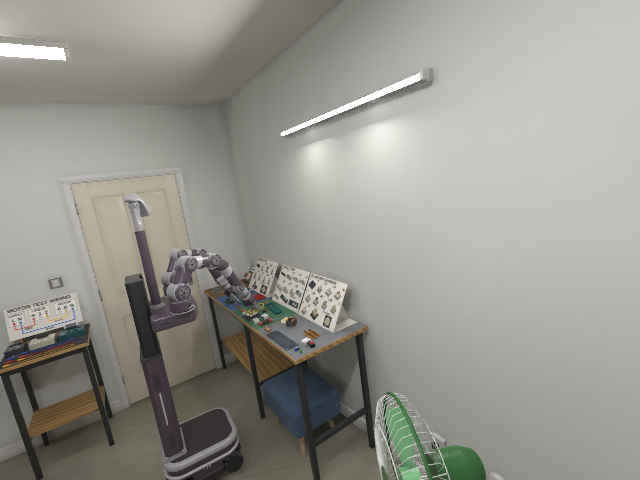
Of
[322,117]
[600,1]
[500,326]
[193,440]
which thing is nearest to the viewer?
[600,1]

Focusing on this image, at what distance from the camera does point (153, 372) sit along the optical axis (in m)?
1.842

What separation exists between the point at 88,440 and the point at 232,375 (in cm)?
117.9

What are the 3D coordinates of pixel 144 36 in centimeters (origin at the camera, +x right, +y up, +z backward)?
(-90.7, 105.2, -167.4)

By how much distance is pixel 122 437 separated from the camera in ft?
8.319

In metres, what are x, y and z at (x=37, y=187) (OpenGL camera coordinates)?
(-2.148, 0.399, -2.463)

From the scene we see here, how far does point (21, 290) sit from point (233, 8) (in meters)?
2.545

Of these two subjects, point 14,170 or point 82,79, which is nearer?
point 82,79

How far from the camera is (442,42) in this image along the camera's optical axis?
122.3 centimetres

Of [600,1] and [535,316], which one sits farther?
[535,316]

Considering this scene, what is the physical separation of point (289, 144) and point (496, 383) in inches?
72.57

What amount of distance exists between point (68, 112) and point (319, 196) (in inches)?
83.80

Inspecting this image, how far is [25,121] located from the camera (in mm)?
2398

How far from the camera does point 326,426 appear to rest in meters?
2.359

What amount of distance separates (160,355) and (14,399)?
3.906ft

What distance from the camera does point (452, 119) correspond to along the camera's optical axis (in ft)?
4.119

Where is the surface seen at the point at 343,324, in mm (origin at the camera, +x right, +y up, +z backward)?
(147, -529, -2026)

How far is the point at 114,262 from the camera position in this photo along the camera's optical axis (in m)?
2.784

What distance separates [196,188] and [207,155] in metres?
0.340

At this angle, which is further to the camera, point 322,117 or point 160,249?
point 160,249

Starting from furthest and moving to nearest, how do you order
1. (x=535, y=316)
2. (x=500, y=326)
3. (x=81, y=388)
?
(x=81, y=388) > (x=500, y=326) > (x=535, y=316)

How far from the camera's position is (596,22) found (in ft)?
2.840

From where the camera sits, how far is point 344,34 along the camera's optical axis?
1628mm
